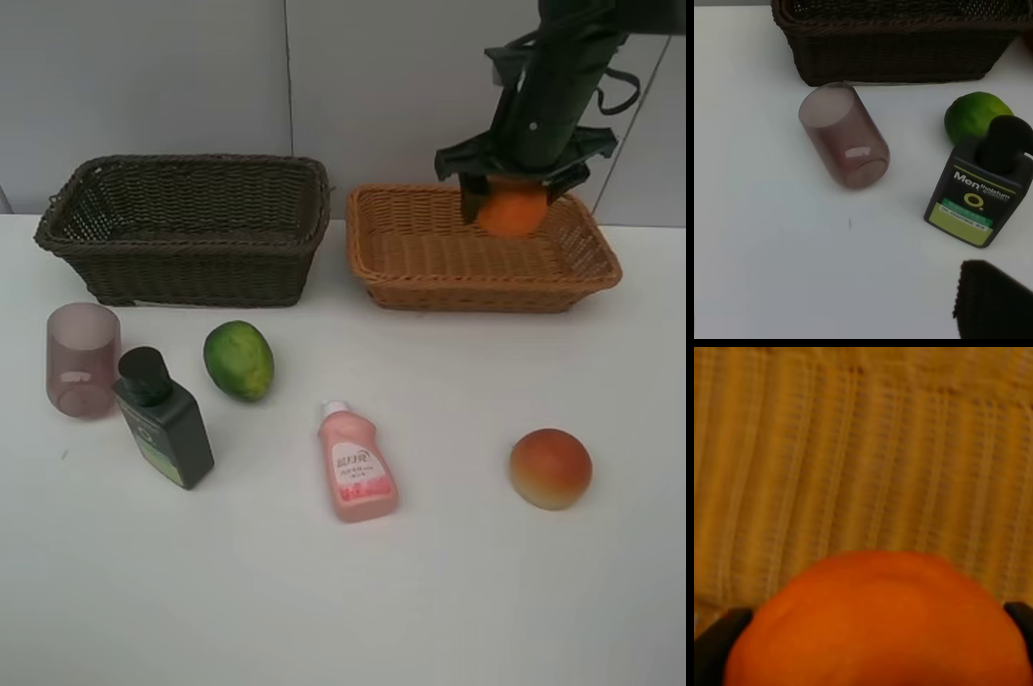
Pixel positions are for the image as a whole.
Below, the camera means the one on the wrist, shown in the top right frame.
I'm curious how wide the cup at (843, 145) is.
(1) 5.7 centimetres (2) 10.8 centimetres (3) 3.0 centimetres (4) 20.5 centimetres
(1)
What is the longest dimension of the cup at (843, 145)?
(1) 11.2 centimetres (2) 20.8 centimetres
(1)
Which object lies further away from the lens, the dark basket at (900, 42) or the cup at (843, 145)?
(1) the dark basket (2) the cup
(1)
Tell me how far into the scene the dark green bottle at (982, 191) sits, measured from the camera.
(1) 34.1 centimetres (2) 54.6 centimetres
(1)
